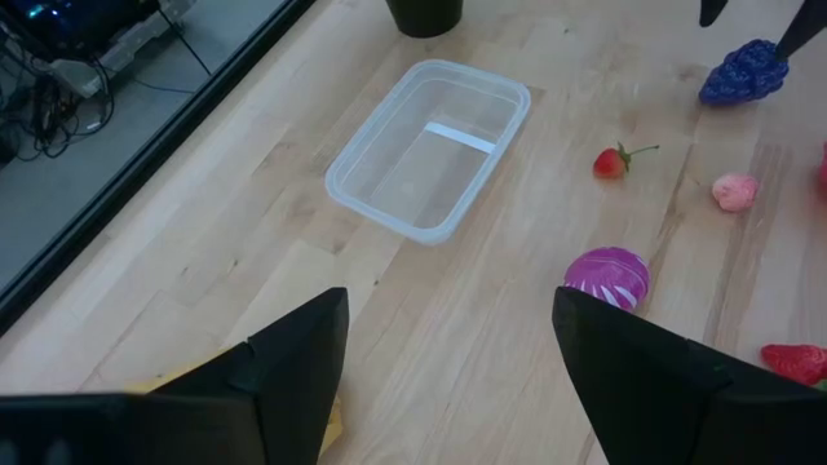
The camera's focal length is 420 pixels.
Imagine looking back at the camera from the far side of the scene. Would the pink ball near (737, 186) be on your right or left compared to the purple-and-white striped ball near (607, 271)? left
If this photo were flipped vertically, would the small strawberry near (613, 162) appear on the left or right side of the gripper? right
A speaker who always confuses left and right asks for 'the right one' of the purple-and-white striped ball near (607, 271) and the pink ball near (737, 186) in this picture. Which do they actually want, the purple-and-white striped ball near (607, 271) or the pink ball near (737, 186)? the purple-and-white striped ball
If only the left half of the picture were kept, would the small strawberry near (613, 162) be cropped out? yes
